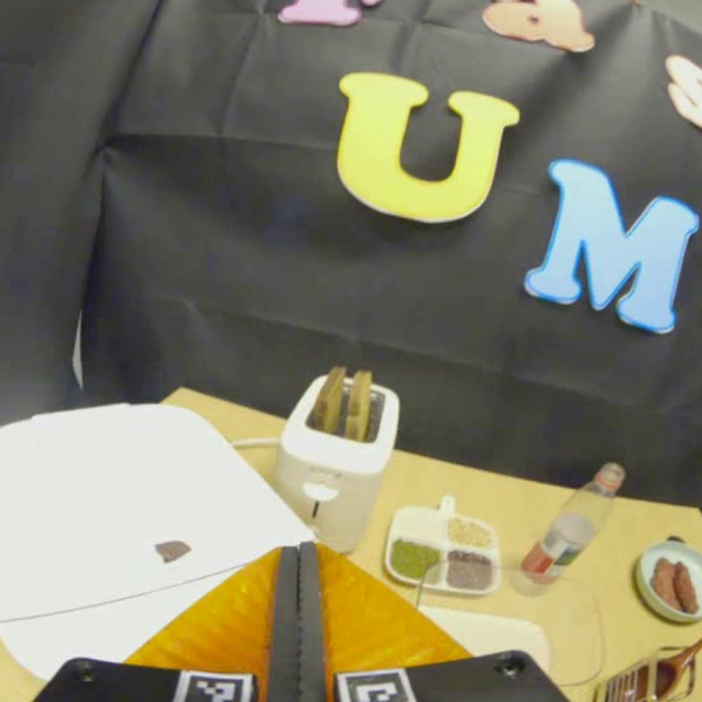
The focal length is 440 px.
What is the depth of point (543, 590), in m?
0.459
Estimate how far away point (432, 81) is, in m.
0.685
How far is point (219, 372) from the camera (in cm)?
97.6
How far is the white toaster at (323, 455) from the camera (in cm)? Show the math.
Real size: about 13.5 cm
Edges: (279, 441), (383, 476)
Size in the image = sqrt((383 - 279)^2 + (476 - 441)^2) = 110 px
Depth = focal length * real size / size in the image = 440 * 13.5 / 110 = 54.0 cm
